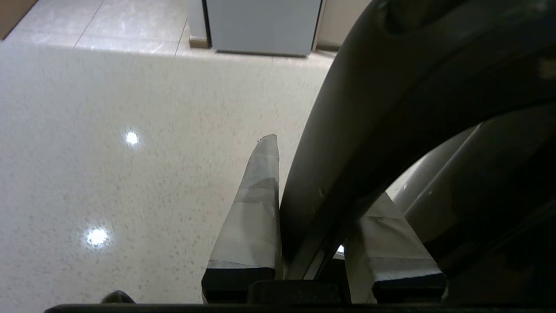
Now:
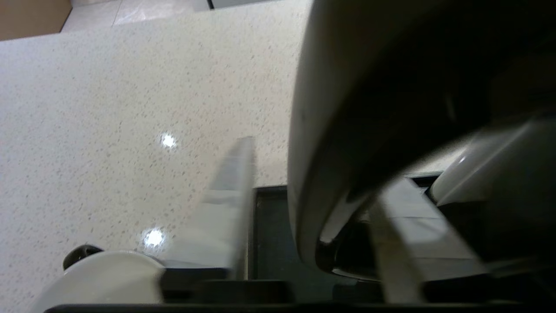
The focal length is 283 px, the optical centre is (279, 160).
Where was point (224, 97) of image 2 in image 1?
[232, 149]
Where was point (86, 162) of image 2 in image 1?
[95, 190]
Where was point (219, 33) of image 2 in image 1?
[231, 84]
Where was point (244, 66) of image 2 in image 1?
[252, 122]
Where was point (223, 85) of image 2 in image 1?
[232, 136]
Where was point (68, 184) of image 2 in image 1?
[76, 210]
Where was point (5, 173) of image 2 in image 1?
[8, 188]
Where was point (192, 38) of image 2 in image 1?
[207, 83]
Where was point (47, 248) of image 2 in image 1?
[51, 272]
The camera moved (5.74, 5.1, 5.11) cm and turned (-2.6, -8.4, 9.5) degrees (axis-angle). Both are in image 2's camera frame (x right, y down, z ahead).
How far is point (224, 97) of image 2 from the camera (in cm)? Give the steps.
Match in image 1: (232, 149)
Lens distortion: small
Without the rotation = (232, 149) rotated by (2.6, 8.4, -9.5) degrees = (271, 141)
Disparity in x = 271 - 224 = 47 px
Pixels from centre = 271 - 279 = -8 px
Depth = (focal length * move right - pixels from centre * move ahead) / disparity = (283 * 5.74 - (-8) * 5.11) / 47 = (1624.42 - (-40.88)) / 47 = 1665.3 / 47 = 35.4 cm
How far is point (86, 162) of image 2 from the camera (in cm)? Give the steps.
Match in image 1: (95, 190)
Lens distortion: small
Without the rotation = (95, 190) rotated by (2.6, 8.4, -9.5) degrees = (156, 200)
Disparity in x = 156 - 86 = 70 px
Pixels from centre = 156 - 279 = -123 px
Depth = (focal length * move right - pixels from centre * move ahead) / disparity = (283 * 5.74 - (-123) * 5.11) / 70 = (1624.42 - (-628.53)) / 70 = 2252.95 / 70 = 32.2 cm
